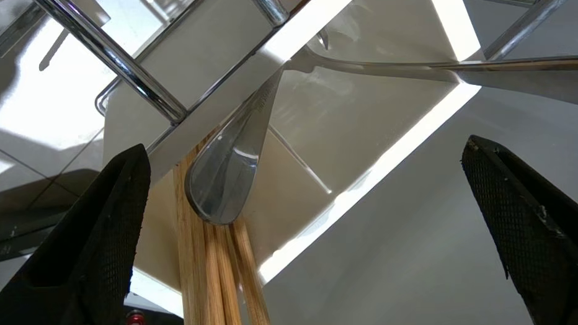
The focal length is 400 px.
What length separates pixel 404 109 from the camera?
0.571 ft

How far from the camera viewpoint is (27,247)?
48.2cm

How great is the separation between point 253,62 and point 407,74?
84 millimetres

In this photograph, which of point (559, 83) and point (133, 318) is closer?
point (559, 83)

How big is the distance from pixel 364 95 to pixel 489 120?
2.54 inches

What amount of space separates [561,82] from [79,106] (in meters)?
0.70

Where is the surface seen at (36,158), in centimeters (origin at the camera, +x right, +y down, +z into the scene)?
(-42.5, -0.7, 65.4)

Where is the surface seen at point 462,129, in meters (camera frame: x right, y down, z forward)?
(0.089, -0.017, 0.208)

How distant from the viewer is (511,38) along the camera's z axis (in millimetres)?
169

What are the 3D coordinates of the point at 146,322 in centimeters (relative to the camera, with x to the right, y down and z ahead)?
(-21.2, 23.7, 57.4)

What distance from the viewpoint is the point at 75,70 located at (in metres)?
0.66

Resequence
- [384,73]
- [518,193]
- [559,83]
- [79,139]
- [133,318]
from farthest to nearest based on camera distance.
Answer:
[79,139] > [133,318] > [384,73] > [559,83] > [518,193]

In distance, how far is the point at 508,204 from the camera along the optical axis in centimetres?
9.8

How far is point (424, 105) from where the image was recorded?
0.17 meters

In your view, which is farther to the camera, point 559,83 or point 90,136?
point 90,136

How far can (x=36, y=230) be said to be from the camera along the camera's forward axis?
505 millimetres

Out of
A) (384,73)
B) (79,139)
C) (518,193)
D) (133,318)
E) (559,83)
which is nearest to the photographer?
(518,193)

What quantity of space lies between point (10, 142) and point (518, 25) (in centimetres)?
71.8

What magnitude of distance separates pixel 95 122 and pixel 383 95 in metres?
0.63

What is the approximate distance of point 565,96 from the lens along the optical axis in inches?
5.76

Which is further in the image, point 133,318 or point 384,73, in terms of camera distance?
point 133,318

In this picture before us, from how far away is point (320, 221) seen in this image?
6.79 inches

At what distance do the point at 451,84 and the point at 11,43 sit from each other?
26.67 inches
